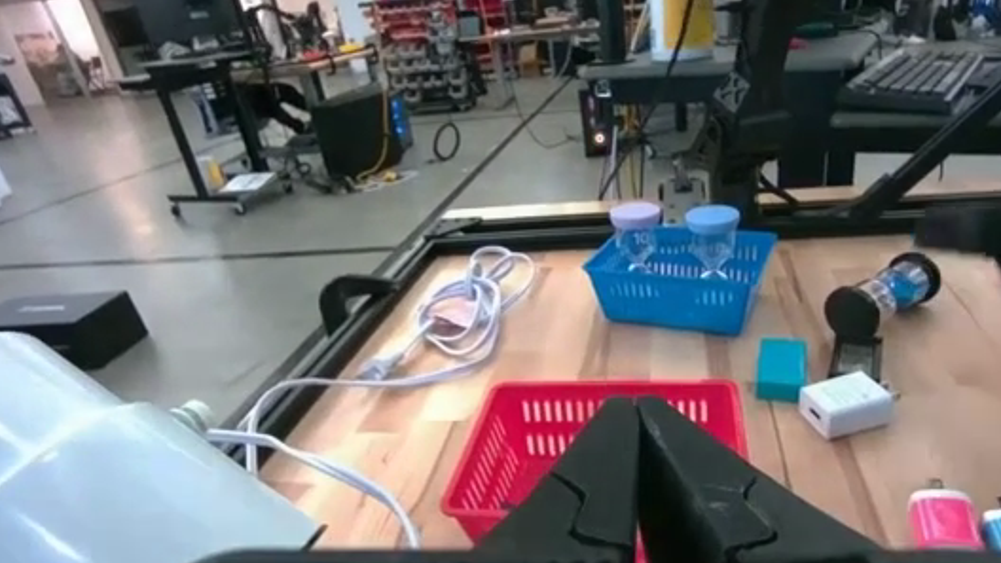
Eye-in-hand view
- To protect a centred gripper from the white adapter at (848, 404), on which side should a bumper pad go, left or right?
- Right.
- Cropping away the half of the image without the teal block at (780, 353), which half would be kept, left or right?
- Right.
